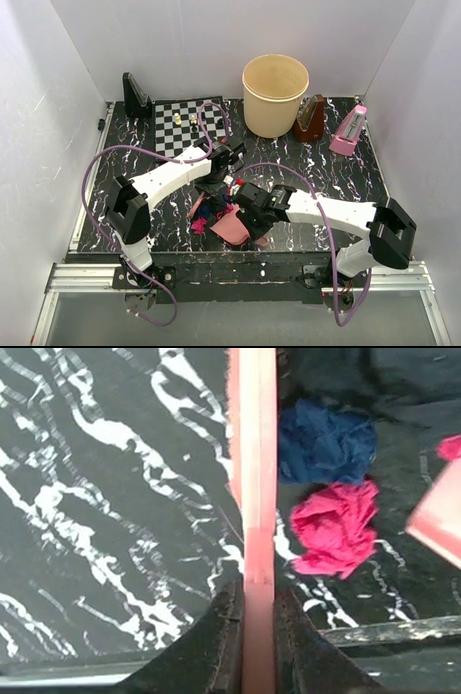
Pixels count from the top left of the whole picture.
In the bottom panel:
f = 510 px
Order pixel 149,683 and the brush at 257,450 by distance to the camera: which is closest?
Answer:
Pixel 149,683
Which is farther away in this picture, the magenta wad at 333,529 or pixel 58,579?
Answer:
Pixel 58,579
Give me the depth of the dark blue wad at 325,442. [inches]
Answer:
8.8 inches
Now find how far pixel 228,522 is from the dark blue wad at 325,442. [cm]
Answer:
9.3 centimetres
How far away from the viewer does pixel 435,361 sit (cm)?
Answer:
18.4 centimetres
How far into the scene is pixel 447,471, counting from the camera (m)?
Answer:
0.233 metres
